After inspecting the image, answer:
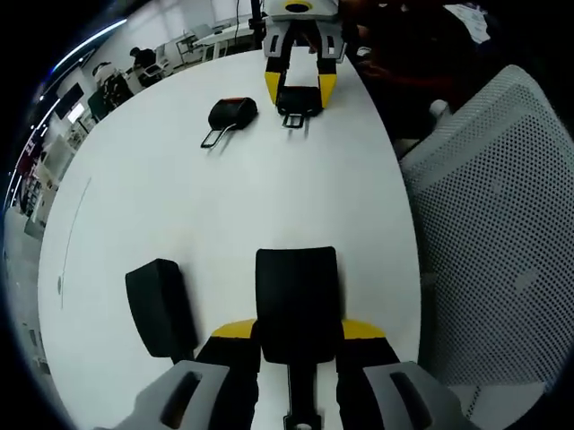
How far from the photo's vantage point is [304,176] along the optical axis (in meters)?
0.17

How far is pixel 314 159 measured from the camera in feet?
0.56

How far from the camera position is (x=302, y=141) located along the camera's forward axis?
0.18 metres

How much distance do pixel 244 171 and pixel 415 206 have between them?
0.18 m

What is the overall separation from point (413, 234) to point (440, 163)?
0.08 m

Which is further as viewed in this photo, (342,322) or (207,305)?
(207,305)

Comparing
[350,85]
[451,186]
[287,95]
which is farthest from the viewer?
[350,85]

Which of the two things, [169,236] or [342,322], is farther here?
[169,236]

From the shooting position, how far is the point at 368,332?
0.08 meters

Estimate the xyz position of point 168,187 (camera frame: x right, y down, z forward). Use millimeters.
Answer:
(-141, -44, 172)

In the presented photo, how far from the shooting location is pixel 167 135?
8.25 inches

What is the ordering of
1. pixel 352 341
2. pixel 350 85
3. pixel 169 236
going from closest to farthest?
1. pixel 352 341
2. pixel 169 236
3. pixel 350 85

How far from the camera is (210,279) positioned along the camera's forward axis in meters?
0.14

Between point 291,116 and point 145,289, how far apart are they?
227 mm

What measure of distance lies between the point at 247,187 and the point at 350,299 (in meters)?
0.13

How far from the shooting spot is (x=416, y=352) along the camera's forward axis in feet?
0.35

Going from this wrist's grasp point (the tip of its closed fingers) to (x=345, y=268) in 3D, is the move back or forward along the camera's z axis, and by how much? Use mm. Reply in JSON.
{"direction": "forward", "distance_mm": 20}

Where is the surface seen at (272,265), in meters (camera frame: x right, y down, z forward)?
(-0.014, 0.021, 0.106)

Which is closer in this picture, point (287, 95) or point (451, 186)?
point (451, 186)

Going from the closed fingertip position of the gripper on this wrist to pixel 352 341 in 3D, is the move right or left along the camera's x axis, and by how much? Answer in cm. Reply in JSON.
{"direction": "right", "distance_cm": 2.2}

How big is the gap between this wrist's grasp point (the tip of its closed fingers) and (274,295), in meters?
0.03

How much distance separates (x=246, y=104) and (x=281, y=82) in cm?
5.5

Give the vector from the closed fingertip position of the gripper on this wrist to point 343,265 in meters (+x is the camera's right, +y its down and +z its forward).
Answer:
(0.031, -0.030, 0.021)

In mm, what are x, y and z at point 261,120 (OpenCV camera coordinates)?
(-42, -128, 199)

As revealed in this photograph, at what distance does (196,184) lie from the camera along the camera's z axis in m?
0.17

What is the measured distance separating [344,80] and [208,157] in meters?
0.25

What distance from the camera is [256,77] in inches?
9.95
